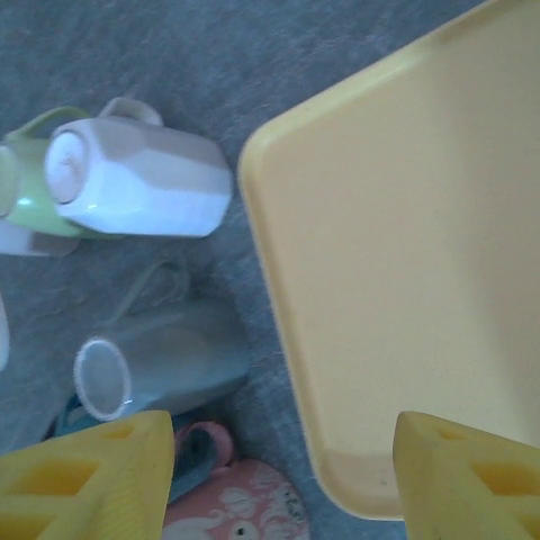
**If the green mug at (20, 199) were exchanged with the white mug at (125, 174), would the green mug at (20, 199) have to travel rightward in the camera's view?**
Yes

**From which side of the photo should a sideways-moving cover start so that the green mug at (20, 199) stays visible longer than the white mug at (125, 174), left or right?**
Right

